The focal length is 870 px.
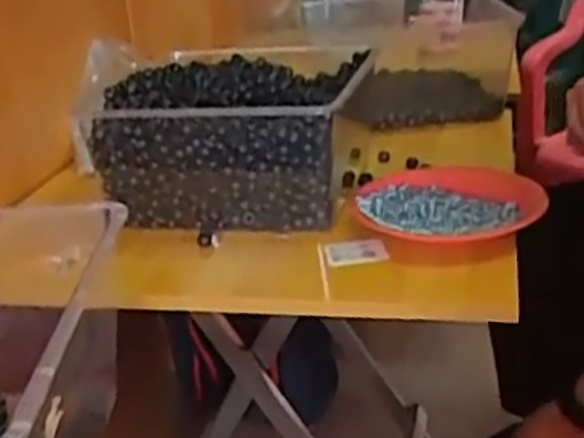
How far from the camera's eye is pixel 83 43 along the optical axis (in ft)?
4.817

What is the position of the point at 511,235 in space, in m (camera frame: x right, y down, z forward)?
(0.204, 0.015, 0.814)

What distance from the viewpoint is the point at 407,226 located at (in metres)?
0.864

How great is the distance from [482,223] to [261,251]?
0.225 metres

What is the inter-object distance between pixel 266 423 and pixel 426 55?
0.941 m

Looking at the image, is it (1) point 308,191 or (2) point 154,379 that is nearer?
(1) point 308,191

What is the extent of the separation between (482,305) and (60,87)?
0.974 m

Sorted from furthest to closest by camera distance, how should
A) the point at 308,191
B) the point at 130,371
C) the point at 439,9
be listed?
the point at 439,9 > the point at 130,371 > the point at 308,191

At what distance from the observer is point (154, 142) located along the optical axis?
35.37 inches

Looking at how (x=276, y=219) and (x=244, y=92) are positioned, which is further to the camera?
(x=244, y=92)

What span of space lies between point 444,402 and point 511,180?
0.636m

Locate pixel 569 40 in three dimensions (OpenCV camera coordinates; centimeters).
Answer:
(56.2, -36.2, 177.1)

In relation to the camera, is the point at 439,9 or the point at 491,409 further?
the point at 439,9

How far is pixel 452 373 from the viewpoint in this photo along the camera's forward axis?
141.4cm

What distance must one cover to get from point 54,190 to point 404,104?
56.1cm

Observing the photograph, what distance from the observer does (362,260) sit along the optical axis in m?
0.848

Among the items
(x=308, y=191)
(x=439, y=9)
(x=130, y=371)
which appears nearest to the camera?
(x=308, y=191)

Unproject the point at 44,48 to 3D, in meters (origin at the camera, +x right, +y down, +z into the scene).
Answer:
(-0.416, -0.287, 1.445)

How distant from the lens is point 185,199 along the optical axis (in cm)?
91.7

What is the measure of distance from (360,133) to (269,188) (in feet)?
0.984

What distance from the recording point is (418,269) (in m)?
0.811

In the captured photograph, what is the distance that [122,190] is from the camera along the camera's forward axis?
3.125ft

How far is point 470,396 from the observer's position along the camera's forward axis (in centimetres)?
144.7
